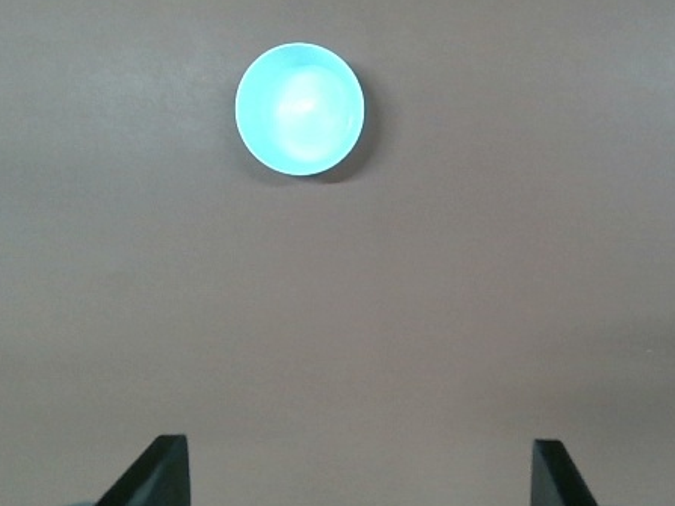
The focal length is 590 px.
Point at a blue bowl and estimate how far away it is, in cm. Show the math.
Pixel: (298, 97)
Opposite edges: (299, 43), (299, 174)
Size in the image = 174 - 43 = 131 px
Real size ≈ 12.1 cm
Distance = focal length * real size / size in the image = 590 * 12.1 / 131 = 54.5 cm
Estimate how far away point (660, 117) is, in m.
0.560
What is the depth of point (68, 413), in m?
0.617
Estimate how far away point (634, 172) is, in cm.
56.7
